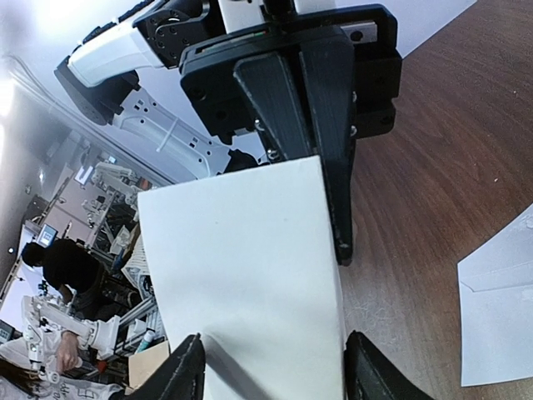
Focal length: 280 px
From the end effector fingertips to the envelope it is 24.3cm.
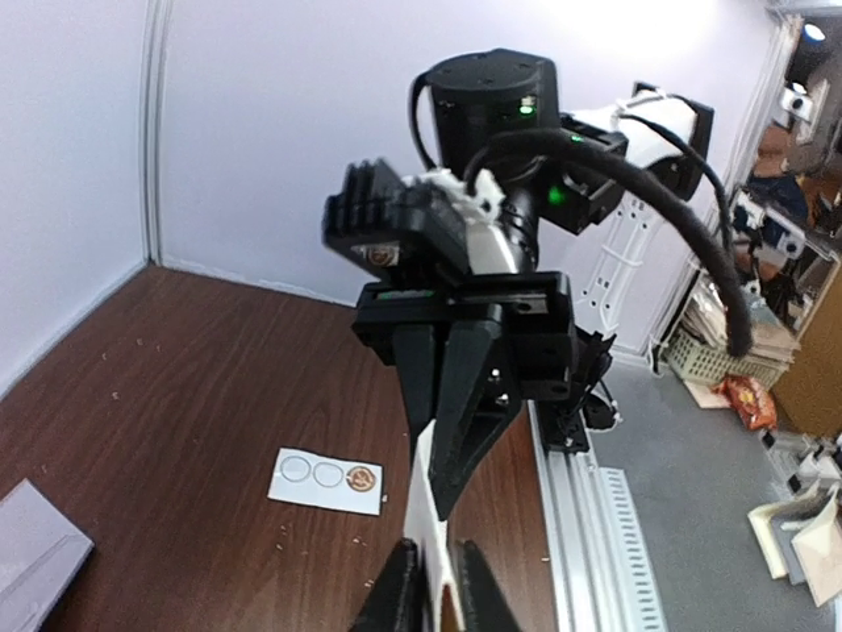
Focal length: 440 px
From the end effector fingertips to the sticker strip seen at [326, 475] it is 38.6cm.
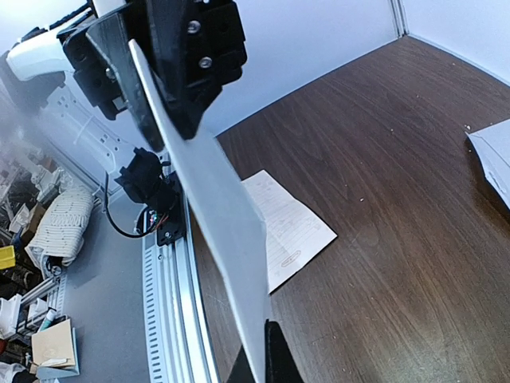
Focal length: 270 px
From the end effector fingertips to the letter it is 30.8cm.
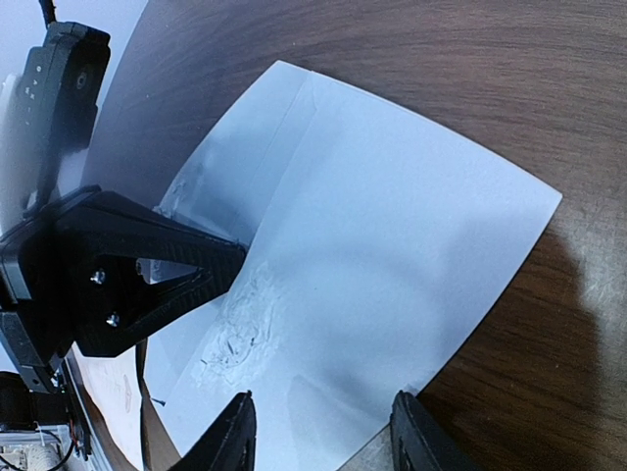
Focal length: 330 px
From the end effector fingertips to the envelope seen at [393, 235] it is 5.9cm.
